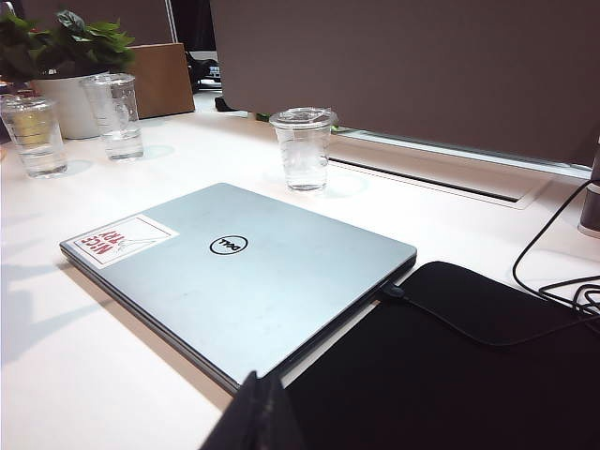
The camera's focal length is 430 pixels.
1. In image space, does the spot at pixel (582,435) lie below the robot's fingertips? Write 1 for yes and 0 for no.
1
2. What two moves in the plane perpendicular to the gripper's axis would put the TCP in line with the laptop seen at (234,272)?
left by 64 millimeters; down by 170 millimeters
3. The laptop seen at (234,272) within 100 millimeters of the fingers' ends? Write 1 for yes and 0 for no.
0
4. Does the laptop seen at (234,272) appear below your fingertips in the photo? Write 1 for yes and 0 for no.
0
